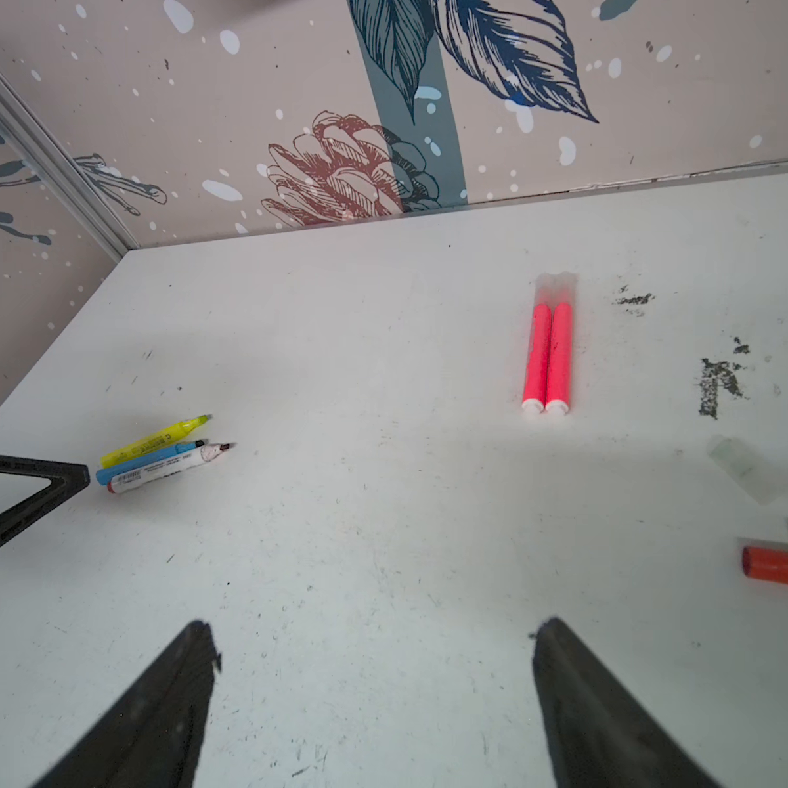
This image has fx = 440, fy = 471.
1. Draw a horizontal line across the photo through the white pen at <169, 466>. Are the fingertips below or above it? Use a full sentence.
The fingertips appear below the white pen at <169, 466> in the photo.
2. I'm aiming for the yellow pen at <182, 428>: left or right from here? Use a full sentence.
With respect to the fingers, the yellow pen at <182, 428> is located on the left.
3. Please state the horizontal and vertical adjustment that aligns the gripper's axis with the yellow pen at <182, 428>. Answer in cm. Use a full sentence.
The sideways and vertical offset from the gripper's axis to the yellow pen at <182, 428> is 19.1cm left and 14.9cm down.
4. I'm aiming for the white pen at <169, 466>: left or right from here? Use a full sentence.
With respect to the fingers, the white pen at <169, 466> is located on the left.
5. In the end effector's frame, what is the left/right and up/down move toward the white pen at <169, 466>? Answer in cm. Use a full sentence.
The in-plane displacement from the gripper axis to the white pen at <169, 466> amounts to 19.1cm left and 16.3cm down.
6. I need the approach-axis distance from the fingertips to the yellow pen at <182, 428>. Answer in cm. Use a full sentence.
For the fingertips to be even with the yellow pen at <182, 428>, the arm must advance 32.3cm.
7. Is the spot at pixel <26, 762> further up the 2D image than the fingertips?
No.
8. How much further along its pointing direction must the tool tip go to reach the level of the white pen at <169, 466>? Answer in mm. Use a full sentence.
The axial distance from the jaws to the white pen at <169, 466> is 282mm.
